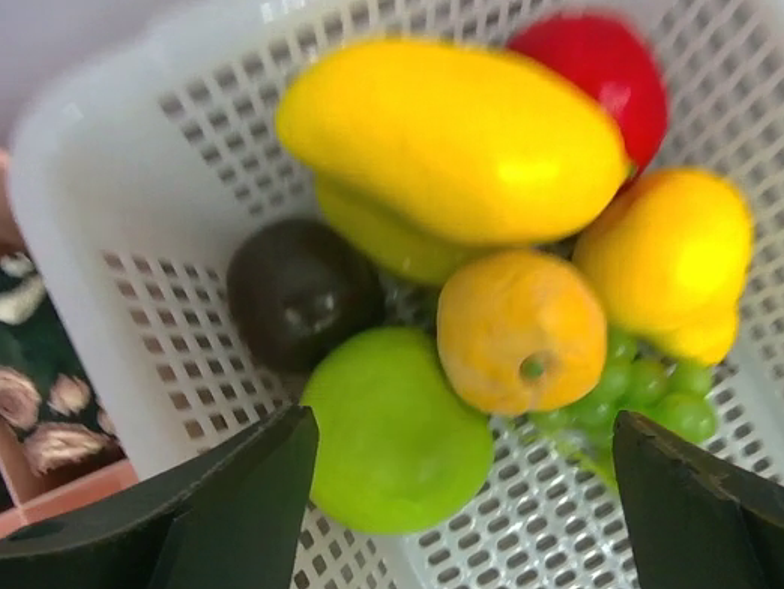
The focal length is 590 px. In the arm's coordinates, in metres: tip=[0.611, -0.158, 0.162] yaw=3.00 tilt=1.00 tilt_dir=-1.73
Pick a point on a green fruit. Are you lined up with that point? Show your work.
Green fruit: at (406, 451)
Spot straight below the gripper: (459, 421)
Offset right in the picture ≈ -0.019 m
Offset up in the picture ≈ -0.011 m
Picture right, in the arm's axes = (cos(yaw), sin(yaw)) = (cos(3.00), sin(3.00)) = (-0.990, 0.141)
Picture up, in the arm's axes = (-sin(yaw), cos(yaw)) = (-0.141, -0.990)
Move = offset right * picture right + offset up * picture up = -0.019 * (-0.990, 0.141) + (-0.011) * (-0.141, -0.990) = (0.020, 0.008) m
Target = tip + move = (0.611, -0.158) + (0.020, 0.008) = (0.631, -0.150) m
Length of the move = sqrt(0.020^2 + 0.008^2) = 0.022 m
Lined up (within 0.02 m)? 0.022 >= 0.02, so no
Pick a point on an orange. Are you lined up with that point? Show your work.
Orange: at (523, 326)
Spot straight below the gripper: (459, 421)
Offset right in the picture ≈ 0.020 m
Offset up in the picture ≈ 0.029 m
Picture right, in the arm's axes = (cos(yaw), sin(yaw)) = (cos(3.00), sin(3.00)) = (-0.990, 0.141)
Picture up, in the arm's axes = (-sin(yaw), cos(yaw)) = (-0.141, -0.990)
Move = offset right * picture right + offset up * picture up = 0.020 * (-0.990, 0.141) + 0.029 * (-0.141, -0.990) = (-0.024, -0.026) m
Target = tip + move = (0.611, -0.158) + (-0.024, -0.026) = (0.587, -0.184) m
Length of the move = sqrt((-0.024)^2 + (-0.026)^2) = 0.035 m
Lined up (within 0.02 m)? 0.035 >= 0.02, so no
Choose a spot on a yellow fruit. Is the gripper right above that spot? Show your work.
Yellow fruit: at (479, 143)
Spot straight below the gripper: (459, 421)
Offset right in the picture ≈ 0.006 m
Offset up in the picture ≈ 0.085 m
Picture right, in the arm's axes = (cos(yaw), sin(yaw)) = (cos(3.00), sin(3.00)) = (-0.990, 0.141)
Picture up, in the arm's axes = (-sin(yaw), cos(yaw)) = (-0.141, -0.990)
Move = offset right * picture right + offset up * picture up = 0.006 * (-0.990, 0.141) + 0.085 * (-0.141, -0.990) = (-0.018, -0.083) m
Target = tip + move = (0.611, -0.158) + (-0.018, -0.083) = (0.593, -0.241) m
Length of the move = sqrt((-0.018)^2 + (-0.083)^2) = 0.085 m
Lined up (within 0.02 m)? 0.085 >= 0.02, so no
